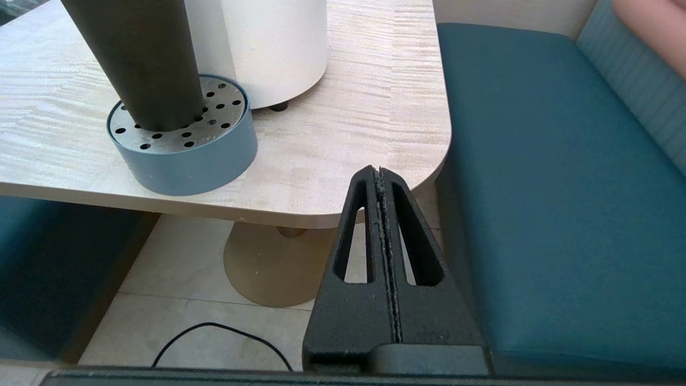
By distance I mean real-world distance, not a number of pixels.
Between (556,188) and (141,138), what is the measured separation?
0.78m

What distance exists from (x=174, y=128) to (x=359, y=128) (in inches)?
7.10

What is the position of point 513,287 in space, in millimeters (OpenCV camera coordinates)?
(296, 163, 600)

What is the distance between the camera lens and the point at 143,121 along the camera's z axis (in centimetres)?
28.3

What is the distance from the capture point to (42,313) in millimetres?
734

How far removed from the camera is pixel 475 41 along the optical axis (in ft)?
3.86

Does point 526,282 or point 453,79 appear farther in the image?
point 453,79

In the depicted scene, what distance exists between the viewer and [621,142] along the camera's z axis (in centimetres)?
84.3

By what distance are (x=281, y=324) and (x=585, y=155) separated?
889 millimetres

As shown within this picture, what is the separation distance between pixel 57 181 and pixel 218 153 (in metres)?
0.16

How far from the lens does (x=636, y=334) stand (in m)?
0.55

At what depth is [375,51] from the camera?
1.587 feet

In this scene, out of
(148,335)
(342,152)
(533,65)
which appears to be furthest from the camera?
(533,65)

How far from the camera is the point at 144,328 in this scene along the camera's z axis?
946 millimetres

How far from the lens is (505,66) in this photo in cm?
107.1

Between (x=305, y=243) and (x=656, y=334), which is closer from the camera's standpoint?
(x=656, y=334)

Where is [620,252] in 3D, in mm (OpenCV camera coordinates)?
(521, 111, 645)

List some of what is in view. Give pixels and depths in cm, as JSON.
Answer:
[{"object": "cup", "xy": [139, 59], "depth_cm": 23.9}, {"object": "drip tray", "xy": [188, 155], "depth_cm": 27.6}]
